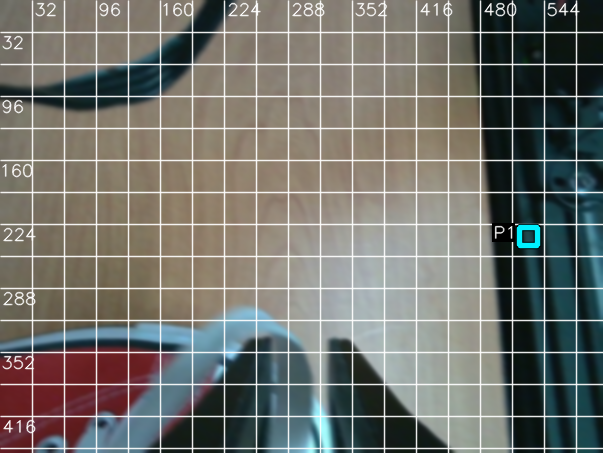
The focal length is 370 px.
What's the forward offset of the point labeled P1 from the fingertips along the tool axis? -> About 14.4 centimetres.
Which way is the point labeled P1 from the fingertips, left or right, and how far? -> Right 14.9 centimetres.
